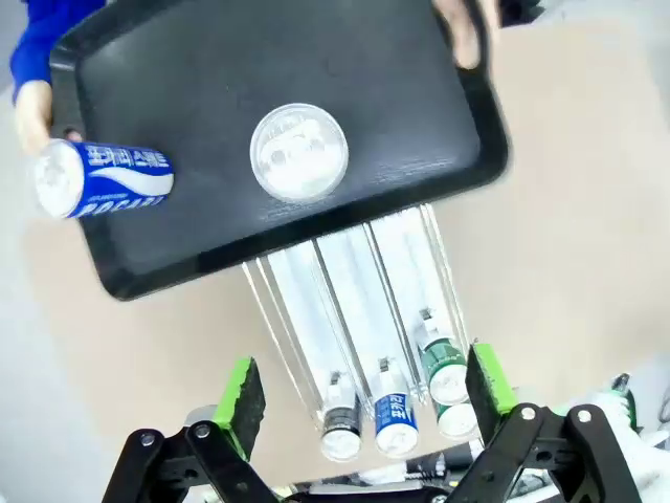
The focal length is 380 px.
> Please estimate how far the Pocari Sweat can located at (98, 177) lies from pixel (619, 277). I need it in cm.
68.0 centimetres
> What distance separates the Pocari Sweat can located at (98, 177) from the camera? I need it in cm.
22.9 centimetres
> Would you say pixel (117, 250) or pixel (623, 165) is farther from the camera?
pixel (623, 165)
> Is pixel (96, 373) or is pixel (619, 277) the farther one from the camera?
pixel (96, 373)
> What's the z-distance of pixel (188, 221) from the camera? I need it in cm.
34.3 centimetres
